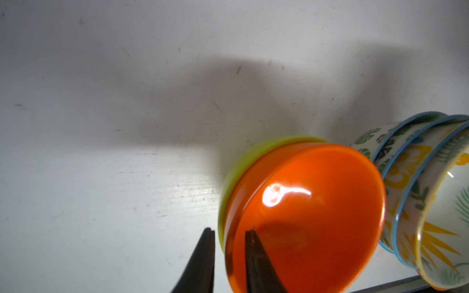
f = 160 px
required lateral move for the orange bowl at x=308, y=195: Right
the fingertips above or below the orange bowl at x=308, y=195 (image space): Below
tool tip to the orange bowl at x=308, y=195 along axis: 0.04 m
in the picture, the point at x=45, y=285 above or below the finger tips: Below
